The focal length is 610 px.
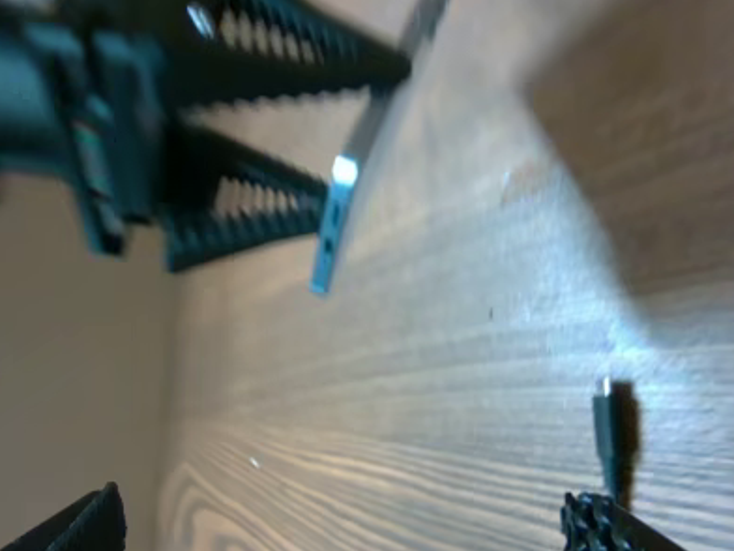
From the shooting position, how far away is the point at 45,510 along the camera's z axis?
790 mm

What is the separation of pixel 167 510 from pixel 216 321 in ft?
0.94

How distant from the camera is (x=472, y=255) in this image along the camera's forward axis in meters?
0.31

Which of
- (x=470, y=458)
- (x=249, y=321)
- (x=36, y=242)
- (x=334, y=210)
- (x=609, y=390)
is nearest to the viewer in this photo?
(x=334, y=210)

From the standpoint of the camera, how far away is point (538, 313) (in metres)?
0.27

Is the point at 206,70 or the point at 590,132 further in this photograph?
the point at 590,132

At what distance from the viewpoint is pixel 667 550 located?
2.88 inches

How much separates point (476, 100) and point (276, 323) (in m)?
0.28

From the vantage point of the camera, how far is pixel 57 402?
0.82 m

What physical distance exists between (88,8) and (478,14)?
23.4 centimetres

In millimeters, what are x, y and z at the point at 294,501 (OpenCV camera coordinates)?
(-55, 171, 452)

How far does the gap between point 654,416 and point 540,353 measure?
2.30 inches

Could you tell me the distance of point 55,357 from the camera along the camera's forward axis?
83.5 centimetres

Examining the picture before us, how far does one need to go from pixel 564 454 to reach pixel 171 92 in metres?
0.20

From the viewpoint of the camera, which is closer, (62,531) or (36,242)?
(62,531)

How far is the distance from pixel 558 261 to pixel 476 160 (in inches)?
3.29

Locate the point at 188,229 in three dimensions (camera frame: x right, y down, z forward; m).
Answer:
(-0.069, -0.018, 0.233)

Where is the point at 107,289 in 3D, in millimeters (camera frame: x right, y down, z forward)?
(-384, 21, 886)

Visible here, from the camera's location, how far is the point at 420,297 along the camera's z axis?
0.35m

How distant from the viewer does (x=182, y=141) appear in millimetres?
244

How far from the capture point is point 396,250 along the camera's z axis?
376 mm

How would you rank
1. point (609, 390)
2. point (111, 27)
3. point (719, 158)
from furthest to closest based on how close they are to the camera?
point (609, 390) → point (719, 158) → point (111, 27)

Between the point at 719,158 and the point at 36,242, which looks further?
the point at 36,242
